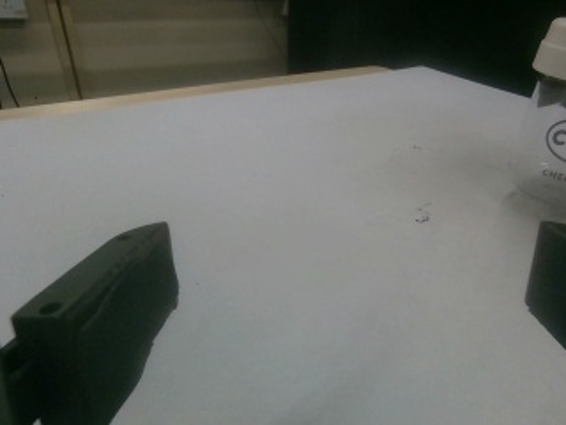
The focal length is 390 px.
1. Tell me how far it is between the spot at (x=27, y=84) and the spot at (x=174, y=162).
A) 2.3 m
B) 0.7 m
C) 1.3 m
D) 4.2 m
C
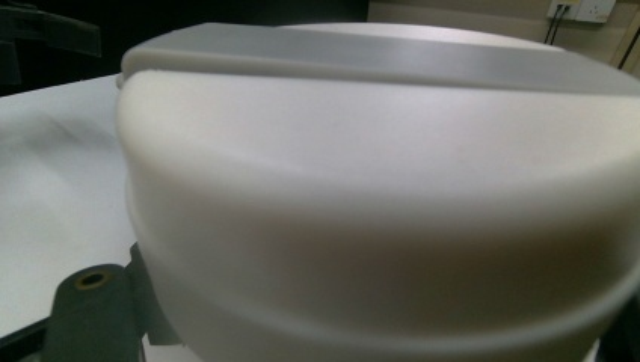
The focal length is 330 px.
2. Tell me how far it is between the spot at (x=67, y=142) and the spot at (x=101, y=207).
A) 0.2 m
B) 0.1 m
B
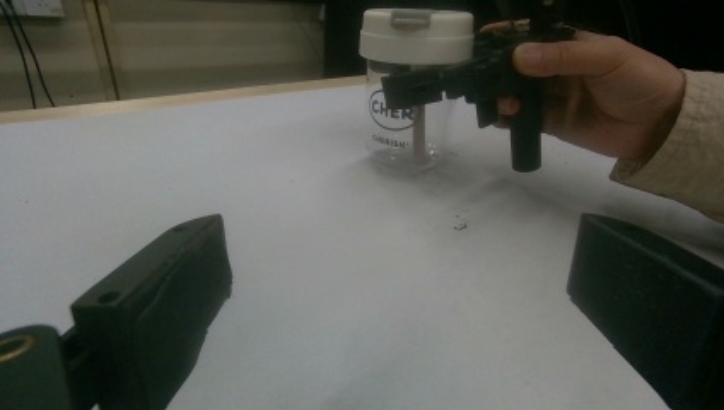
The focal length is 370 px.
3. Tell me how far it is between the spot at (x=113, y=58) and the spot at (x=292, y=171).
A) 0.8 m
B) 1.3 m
B
